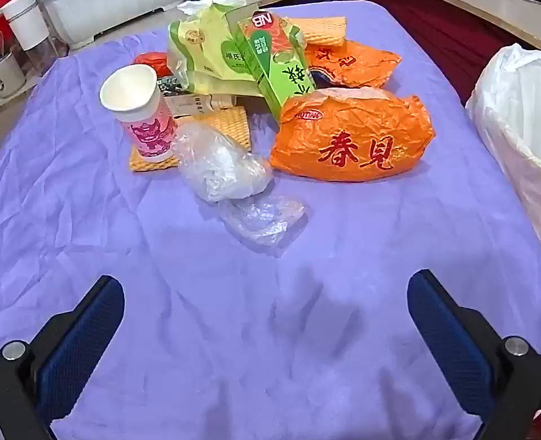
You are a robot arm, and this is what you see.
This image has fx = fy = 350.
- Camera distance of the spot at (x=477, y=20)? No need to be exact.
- around 48 centimeters
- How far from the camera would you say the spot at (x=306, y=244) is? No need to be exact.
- around 28 centimeters
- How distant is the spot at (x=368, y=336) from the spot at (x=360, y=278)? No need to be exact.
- around 5 centimeters
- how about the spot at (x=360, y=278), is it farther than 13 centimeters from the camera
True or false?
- true
